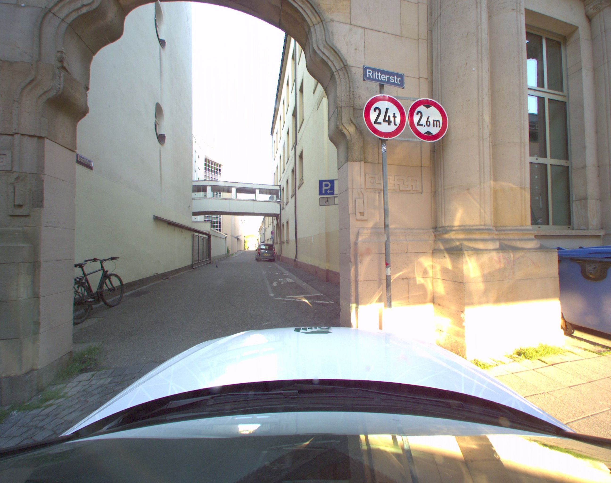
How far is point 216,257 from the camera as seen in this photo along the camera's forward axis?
22.8m

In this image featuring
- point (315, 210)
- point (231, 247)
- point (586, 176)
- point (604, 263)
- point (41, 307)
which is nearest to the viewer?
point (41, 307)

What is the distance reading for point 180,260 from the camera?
11.1 m

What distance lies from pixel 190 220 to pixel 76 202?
436 inches

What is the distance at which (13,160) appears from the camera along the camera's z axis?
7.52 ft

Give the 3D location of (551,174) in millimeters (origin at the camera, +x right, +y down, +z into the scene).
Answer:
(4998, -1345, 4727)

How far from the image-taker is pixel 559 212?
15.1 feet

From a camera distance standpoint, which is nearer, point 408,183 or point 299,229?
point 408,183

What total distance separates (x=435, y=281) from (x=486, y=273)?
60 centimetres

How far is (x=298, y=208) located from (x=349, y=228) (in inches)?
411

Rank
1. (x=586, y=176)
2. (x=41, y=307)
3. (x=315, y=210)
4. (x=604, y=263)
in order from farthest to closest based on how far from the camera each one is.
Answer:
(x=315, y=210) → (x=586, y=176) → (x=604, y=263) → (x=41, y=307)

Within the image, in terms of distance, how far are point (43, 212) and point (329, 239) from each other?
6.61 m

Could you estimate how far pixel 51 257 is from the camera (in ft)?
7.90

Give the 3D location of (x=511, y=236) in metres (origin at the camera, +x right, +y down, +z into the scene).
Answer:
(2.82, -0.06, 3.19)

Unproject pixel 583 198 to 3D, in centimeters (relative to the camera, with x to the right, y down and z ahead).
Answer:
(517, -78, 431)

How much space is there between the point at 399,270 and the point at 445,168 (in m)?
1.54

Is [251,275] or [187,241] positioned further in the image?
[187,241]

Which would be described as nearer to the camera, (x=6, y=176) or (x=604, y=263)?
(x=6, y=176)

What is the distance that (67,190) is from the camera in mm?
2594

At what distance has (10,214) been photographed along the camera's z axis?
228cm

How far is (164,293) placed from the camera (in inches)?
258

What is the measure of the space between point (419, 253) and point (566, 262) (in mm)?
2243

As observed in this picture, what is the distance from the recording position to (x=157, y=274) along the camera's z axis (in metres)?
8.29
